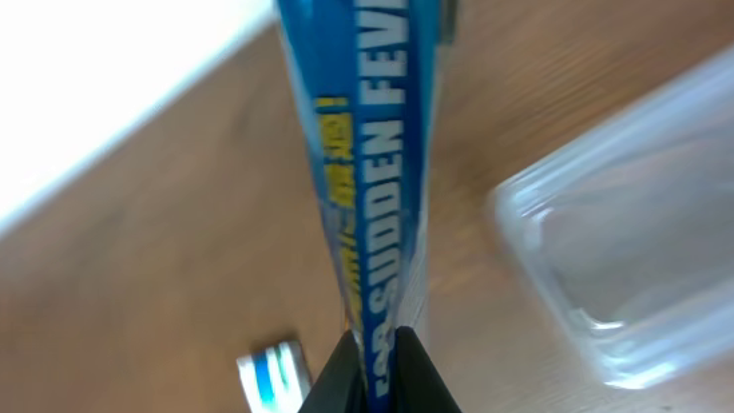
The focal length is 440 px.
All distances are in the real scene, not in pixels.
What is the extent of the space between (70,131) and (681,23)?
598 mm

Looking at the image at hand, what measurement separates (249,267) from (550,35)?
35.8 cm

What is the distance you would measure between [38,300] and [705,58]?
0.734m

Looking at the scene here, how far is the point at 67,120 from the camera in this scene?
45.6 cm

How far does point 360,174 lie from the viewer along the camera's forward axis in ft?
0.217

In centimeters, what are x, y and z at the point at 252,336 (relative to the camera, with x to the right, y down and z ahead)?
(-11.1, 12.5, 42.4)

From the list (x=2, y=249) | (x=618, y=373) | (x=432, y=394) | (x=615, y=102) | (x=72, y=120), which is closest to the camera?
(x=432, y=394)

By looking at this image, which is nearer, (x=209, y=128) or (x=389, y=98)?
(x=389, y=98)

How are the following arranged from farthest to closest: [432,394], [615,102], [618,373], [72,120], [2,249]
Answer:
[2,249] > [72,120] > [615,102] > [618,373] > [432,394]

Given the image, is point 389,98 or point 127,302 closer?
point 389,98

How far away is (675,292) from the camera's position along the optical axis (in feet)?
1.034

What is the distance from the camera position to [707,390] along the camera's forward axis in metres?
0.299

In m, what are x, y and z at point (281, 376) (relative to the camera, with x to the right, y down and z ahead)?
(-0.073, 0.145, 0.374)

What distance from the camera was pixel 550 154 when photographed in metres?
0.362

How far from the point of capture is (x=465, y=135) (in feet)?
1.276

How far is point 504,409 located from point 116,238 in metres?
0.448

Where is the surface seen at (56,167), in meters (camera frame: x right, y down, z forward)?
(-0.364, -0.046, 0.506)

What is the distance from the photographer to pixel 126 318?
47.9 centimetres

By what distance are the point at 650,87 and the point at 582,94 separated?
0.051 m

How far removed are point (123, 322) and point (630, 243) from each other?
0.502 metres

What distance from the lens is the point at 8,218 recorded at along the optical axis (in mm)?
540

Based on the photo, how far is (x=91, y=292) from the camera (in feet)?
1.649

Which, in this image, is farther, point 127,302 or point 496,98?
point 127,302
